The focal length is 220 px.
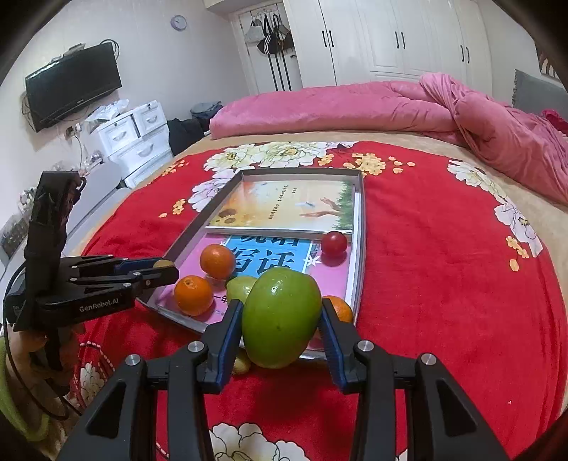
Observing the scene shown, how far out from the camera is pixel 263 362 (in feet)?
0.306

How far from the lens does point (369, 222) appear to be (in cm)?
26.9

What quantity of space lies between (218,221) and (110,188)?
1.176 metres

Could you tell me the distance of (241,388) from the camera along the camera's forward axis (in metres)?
0.156

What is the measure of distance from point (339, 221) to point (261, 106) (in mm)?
690

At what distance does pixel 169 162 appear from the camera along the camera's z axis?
26.59 inches

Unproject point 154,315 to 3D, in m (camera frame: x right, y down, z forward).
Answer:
(-0.147, 0.077, 0.213)

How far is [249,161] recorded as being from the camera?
472 millimetres

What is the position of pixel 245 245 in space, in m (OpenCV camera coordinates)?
(-0.047, -0.003, 0.277)

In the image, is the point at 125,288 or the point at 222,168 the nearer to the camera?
the point at 125,288

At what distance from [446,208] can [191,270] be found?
36.6 centimetres

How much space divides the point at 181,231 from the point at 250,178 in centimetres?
16.3

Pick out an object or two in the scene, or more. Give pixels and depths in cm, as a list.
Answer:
- big green apple (280,321): 8.9 cm

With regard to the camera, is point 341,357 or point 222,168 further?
point 222,168

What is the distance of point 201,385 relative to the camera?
62 millimetres

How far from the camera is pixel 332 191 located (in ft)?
1.069

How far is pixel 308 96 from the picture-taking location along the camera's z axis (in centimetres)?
67.4

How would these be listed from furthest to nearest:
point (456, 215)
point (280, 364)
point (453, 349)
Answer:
point (456, 215) → point (453, 349) → point (280, 364)
